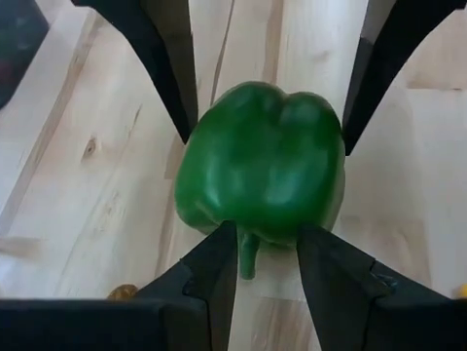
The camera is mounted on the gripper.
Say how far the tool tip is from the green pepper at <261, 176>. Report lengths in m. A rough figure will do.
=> About 0.02 m.
